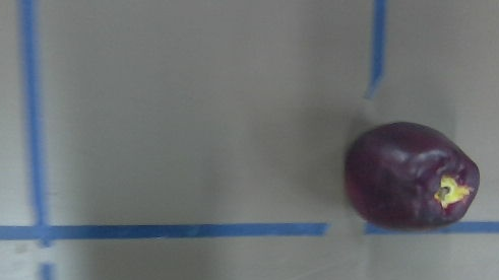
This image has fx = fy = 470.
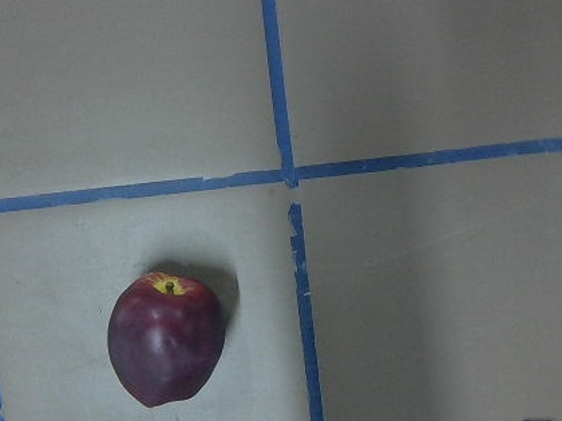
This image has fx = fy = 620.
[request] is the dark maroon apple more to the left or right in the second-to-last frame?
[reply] right
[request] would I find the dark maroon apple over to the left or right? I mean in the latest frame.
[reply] left
